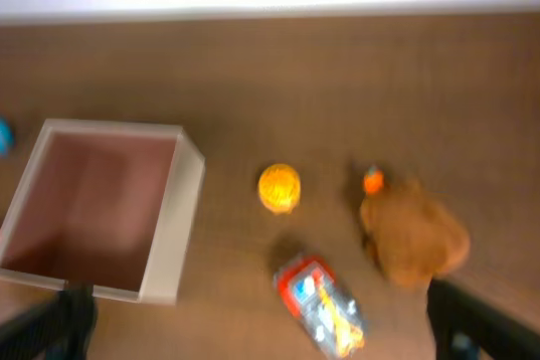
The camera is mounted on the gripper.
Q: How far does the TCP still need to travel forward to reach the level of the yellow toy at (279, 184)? (Unit: centimetres) Round it. Answer in a sentence.
A: The yellow toy at (279, 184) lies ahead of the gripper tips, along the gripper axis, by 30 cm.
Q: Distance from the jaw tips to the brown plush animal along the approach axis? (Unit: centimetres) Round it. Answer in a sentence.
A: Counting only the direction the gripper points, the brown plush animal is ahead of the jaw tips by 19 cm.
Q: Which side of the fingers is the brown plush animal on, and how far over? (Unit: centimetres) Round it. Answer in a sentence.
A: Seen from the wrist camera, the brown plush animal is offset from the fingertips by 16 cm right.
Q: To grab the yellow toy at (279, 184), do I steer left or right? Answer in a sentence.
A: Compared with the jaws, the yellow toy at (279, 184) is off to the right.
